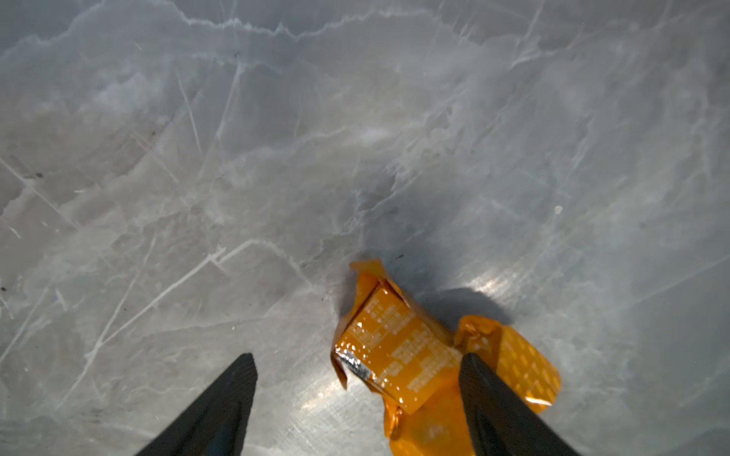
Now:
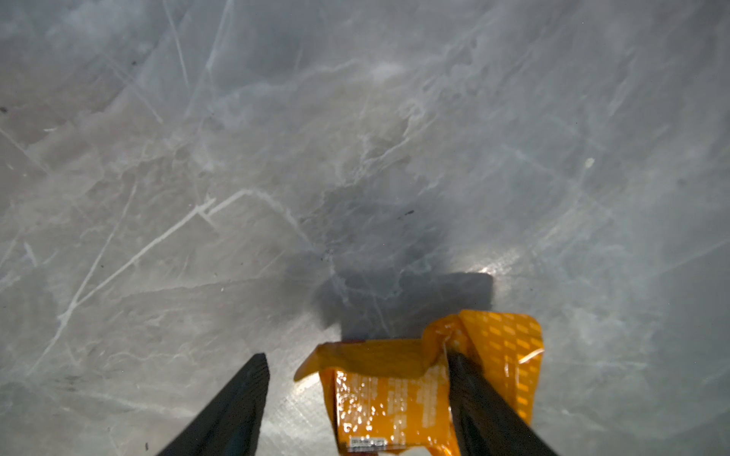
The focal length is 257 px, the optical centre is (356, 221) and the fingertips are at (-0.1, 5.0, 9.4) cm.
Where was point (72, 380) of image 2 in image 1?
[97, 413]
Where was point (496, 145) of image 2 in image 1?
[474, 196]
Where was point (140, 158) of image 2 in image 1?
[159, 214]
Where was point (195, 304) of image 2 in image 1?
[209, 342]
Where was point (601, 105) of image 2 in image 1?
[565, 160]
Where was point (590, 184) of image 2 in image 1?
[561, 229]
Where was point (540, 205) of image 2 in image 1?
[517, 247]
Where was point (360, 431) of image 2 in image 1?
out of view
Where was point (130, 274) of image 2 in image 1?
[150, 316]
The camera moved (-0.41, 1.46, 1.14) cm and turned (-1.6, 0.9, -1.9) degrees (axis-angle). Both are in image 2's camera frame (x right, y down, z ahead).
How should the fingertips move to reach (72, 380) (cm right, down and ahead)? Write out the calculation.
In image 1: (97, 413)
Lens distortion: small
Corrected for the turn = (97, 413) rotated by (1.6, -0.9, 1.9) degrees = (88, 396)
Shift in x = 88 - 72 = 16 px
Pixels from centre = 88 - 356 = -268 px
Depth = (focal length * move right - pixels from centre * move ahead) / shift = (257 * (-0.41) - (-268) * 1.14) / 16 = (-105.37 - (-305.52)) / 16 = 200.15 / 16 = 12.5 cm
Right of the camera ~ -13.9 cm
Down from the camera ~ 7.3 cm
From the fingertips = (right, down, depth) - fingertips = (-13.9, 7.3, 12.5) - (-0.1, 5.0, 9.4) = (-13.8, 2.3, 3.1) cm
Between the fingers? no
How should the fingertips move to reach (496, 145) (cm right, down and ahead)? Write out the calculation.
In image 1: (474, 196)
Lens distortion: small
Corrected for the turn = (474, 196) rotated by (1.6, -0.9, 1.9) degrees = (470, 193)
Shift in y = 193 - 145 = 48 px
Pixels from centre = 193 - 221 = -28 px
Depth = (focal length * move down - pixels from centre * move ahead) / shift = (257 * 1.46 - (-28) * 1.14) / 48 = (375.22 - (-31.92)) / 48 = 407.14 / 48 = 8.5 cm
Right of the camera ~ 4.7 cm
Down from the camera ~ -2.3 cm
From the fingertips = (right, down, depth) - fingertips = (4.7, -2.3, 8.5) - (-0.1, 5.0, 9.4) = (4.8, -7.3, -0.9) cm
Between the fingers? no
